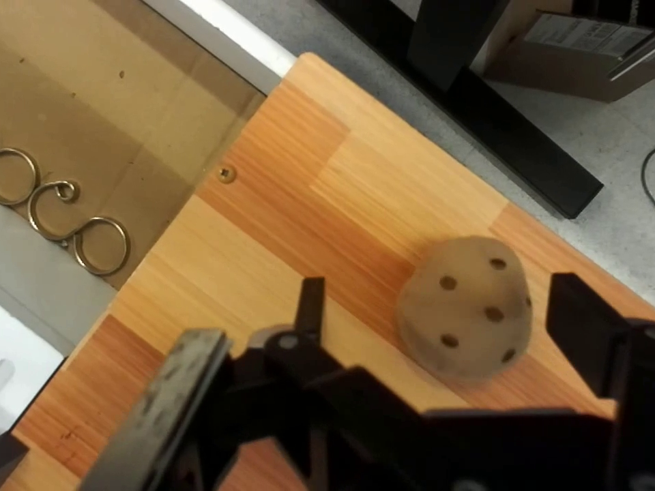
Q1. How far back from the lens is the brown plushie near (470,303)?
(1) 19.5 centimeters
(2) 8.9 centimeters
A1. 1

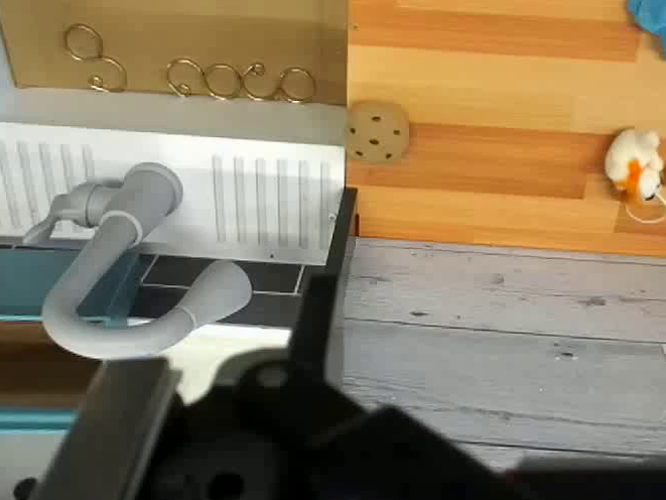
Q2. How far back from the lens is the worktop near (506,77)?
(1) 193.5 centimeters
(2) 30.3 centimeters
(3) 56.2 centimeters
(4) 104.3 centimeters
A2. 3

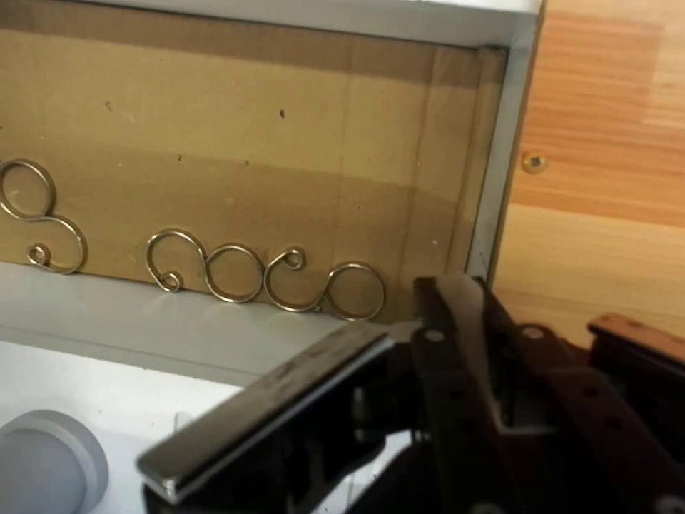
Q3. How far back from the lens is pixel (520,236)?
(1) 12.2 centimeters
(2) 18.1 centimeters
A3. 2

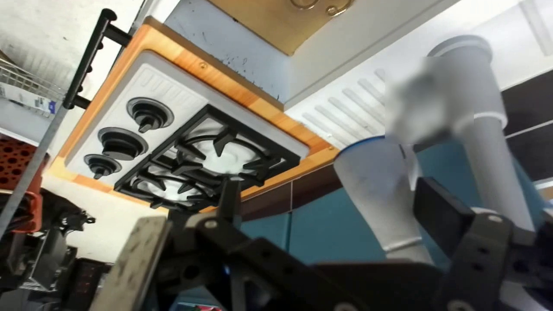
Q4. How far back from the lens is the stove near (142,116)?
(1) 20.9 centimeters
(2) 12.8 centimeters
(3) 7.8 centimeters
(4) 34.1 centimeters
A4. 4

